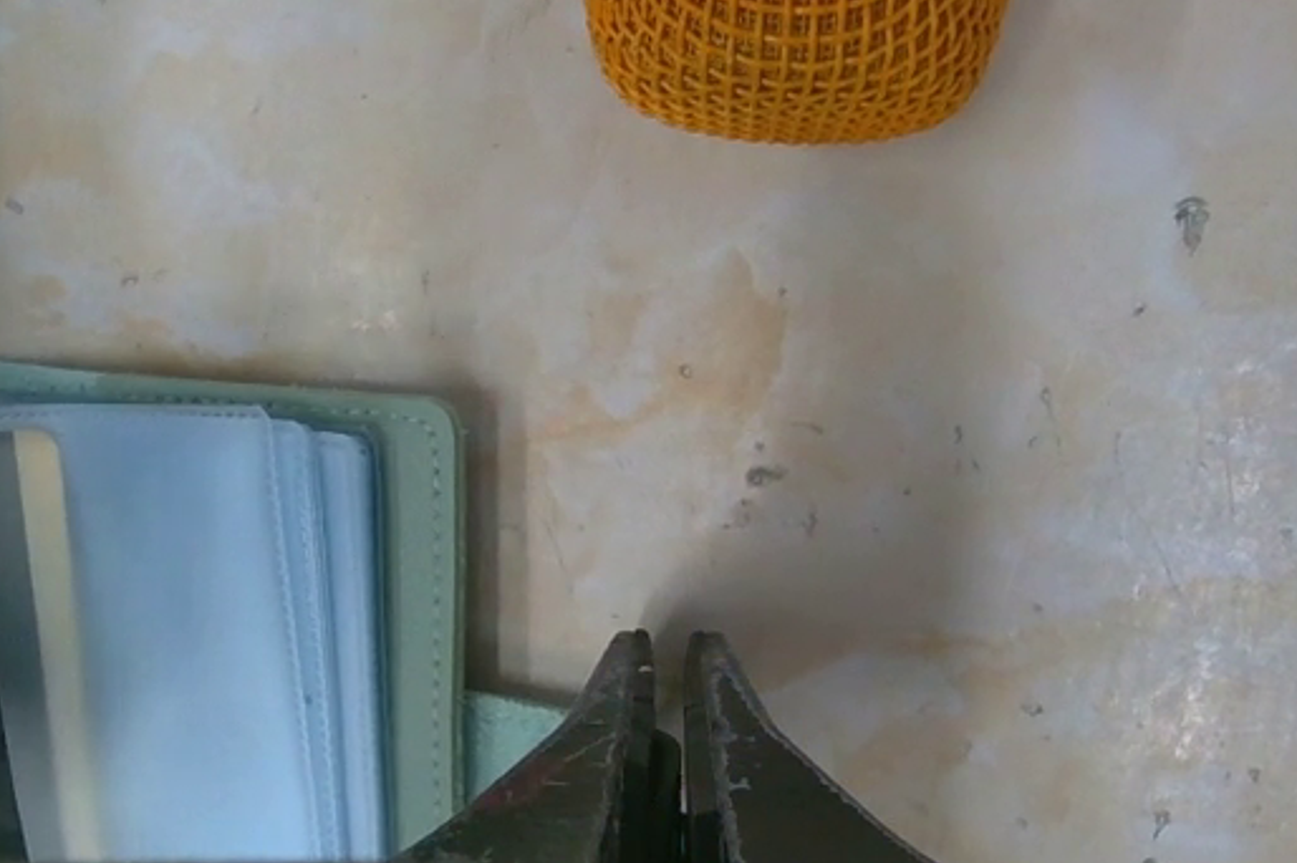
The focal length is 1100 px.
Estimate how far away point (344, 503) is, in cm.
15.0
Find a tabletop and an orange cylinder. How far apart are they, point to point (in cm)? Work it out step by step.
Tabletop: at (1202, 473), depth ≈ 13.2 cm
Orange cylinder: at (803, 6), depth ≈ 9.8 cm
Offset in the image plane ≈ 6.6 cm
Depth offset = 13.2 - 9.8 = 3.4 cm
Distance = √(offset in the image plane² + depth offset²) = √(6.6² + 3.4²) = 7.4 cm
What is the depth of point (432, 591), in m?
0.15
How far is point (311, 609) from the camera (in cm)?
15.3
